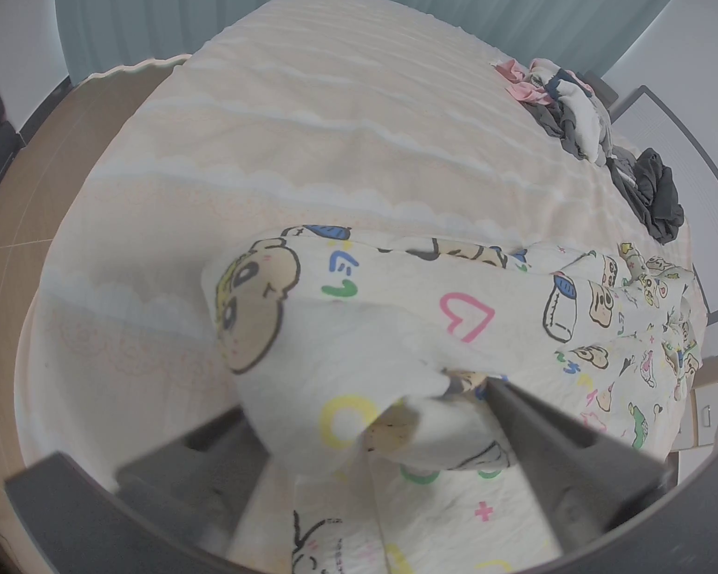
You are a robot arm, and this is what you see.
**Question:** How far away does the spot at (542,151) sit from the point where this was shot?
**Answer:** 25.0 cm

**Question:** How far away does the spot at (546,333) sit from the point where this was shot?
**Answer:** 8.9 cm

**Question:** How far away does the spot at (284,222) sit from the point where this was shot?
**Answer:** 12.1 cm

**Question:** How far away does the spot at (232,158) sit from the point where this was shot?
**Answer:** 12.8 cm

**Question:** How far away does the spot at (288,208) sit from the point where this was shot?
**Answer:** 12.4 cm

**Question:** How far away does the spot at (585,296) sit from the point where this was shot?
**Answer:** 10.2 cm

